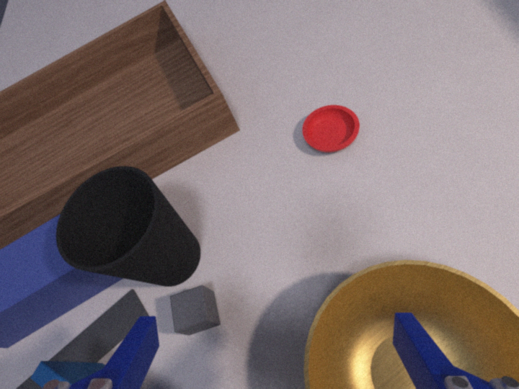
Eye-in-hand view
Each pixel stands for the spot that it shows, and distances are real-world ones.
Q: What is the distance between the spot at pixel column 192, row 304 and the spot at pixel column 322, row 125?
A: approx. 22.2 cm
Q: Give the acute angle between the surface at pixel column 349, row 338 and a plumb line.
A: approx. 47°
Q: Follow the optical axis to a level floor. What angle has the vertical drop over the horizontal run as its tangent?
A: approx. 60°
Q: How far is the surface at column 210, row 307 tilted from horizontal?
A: approx. 90°
